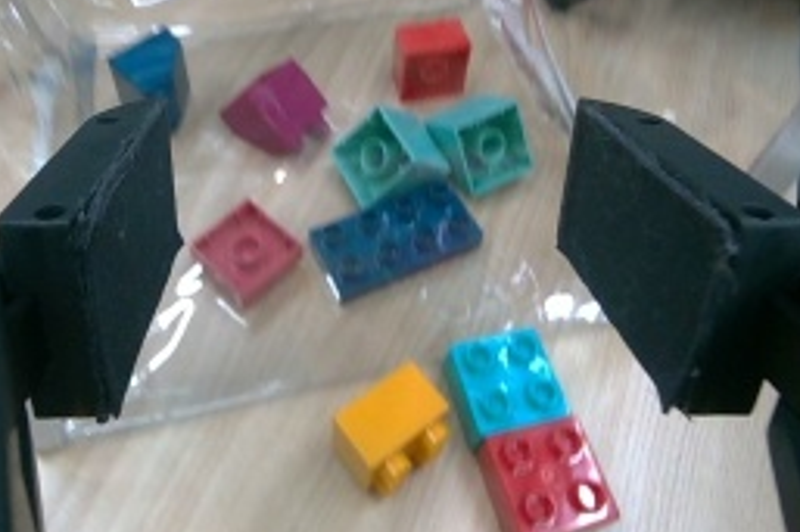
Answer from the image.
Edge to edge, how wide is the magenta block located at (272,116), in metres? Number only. 0.038
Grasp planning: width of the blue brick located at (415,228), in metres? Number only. 0.033
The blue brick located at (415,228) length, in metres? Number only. 0.061
